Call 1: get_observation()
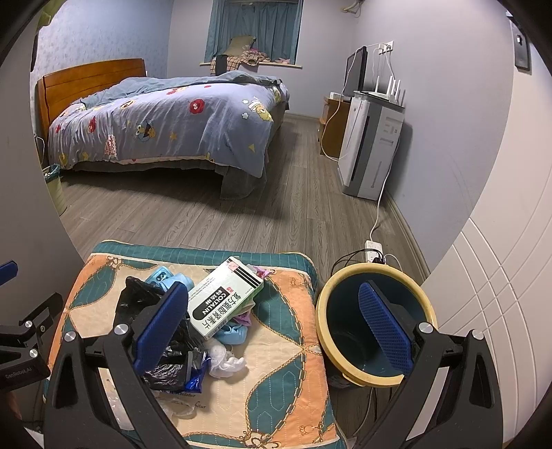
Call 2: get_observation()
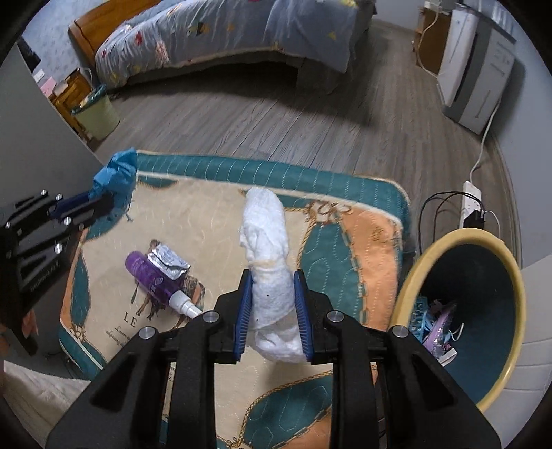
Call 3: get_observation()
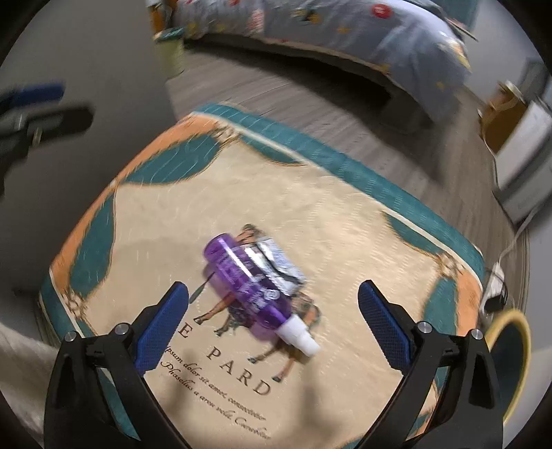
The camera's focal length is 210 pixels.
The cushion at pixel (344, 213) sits 21.7 cm from the camera.
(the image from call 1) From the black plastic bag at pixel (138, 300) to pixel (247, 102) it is 84.9 cm.
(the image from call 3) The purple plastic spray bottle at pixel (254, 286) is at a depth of 15.7 cm.
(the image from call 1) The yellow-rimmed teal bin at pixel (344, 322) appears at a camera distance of 47.6 cm.
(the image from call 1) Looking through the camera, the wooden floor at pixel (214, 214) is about 92.9 cm away.
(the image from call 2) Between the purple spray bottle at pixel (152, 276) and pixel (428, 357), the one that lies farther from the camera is the purple spray bottle at pixel (152, 276).
